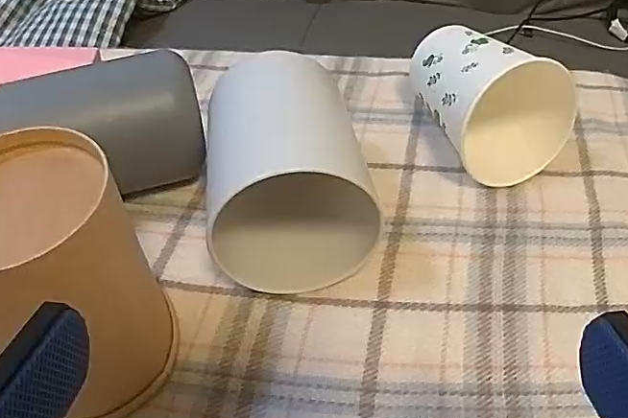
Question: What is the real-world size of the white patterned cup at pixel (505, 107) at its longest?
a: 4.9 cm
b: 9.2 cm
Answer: b

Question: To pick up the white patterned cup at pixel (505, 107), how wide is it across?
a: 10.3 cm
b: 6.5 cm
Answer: b

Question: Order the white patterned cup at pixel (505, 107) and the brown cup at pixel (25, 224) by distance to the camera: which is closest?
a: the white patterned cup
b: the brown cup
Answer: b

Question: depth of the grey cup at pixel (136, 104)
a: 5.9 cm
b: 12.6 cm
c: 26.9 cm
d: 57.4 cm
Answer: c

